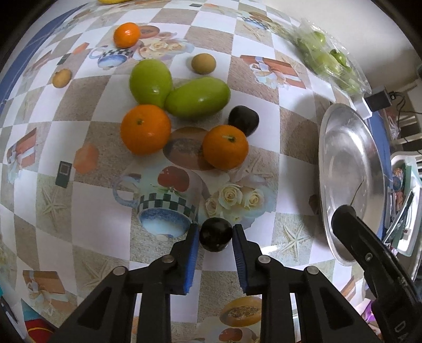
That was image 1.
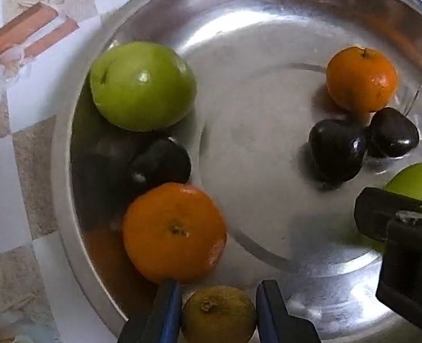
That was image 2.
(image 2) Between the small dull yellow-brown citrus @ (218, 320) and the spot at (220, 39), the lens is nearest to the small dull yellow-brown citrus @ (218, 320).
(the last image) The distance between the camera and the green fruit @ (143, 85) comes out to 132 mm.
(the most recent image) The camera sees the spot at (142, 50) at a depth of 134 mm.
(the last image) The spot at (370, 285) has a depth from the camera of 147 mm.
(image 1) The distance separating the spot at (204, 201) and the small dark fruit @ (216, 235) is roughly 34 mm.
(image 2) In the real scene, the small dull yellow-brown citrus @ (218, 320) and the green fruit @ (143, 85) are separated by 90 mm, point to point.
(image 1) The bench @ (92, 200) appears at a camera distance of 114 mm.
